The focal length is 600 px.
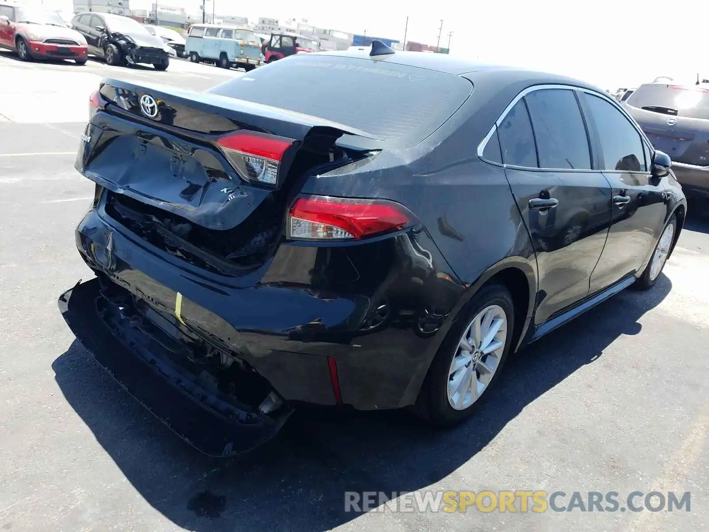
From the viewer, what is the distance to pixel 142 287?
8.34ft

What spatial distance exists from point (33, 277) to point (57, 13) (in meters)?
19.8

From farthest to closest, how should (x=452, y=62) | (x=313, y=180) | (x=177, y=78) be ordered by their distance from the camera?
1. (x=177, y=78)
2. (x=452, y=62)
3. (x=313, y=180)

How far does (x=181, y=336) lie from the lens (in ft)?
8.58

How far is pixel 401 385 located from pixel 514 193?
1047mm

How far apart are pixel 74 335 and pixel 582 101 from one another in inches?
126

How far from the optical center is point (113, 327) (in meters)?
2.93

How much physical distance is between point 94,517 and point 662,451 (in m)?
2.62

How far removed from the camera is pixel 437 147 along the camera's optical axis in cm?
246

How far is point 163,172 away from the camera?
2469 millimetres

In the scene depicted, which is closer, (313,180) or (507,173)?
(313,180)

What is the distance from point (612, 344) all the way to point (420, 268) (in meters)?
2.46

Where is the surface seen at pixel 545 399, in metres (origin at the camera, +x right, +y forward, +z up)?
(1.07, 3.34, -0.75)

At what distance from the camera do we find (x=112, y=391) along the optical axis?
288cm

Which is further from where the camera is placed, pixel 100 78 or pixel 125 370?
pixel 100 78

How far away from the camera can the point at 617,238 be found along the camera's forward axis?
385 cm

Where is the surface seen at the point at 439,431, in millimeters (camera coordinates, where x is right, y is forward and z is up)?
(410, 2891, -798)

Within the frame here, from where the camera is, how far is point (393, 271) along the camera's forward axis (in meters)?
2.21

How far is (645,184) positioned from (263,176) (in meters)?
3.13

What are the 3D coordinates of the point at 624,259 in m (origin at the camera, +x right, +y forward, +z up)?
(1.87, 4.14, 0.05)

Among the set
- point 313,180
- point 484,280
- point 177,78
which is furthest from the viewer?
point 177,78

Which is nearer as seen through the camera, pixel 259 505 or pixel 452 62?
pixel 259 505

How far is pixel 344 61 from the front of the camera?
3.30 m
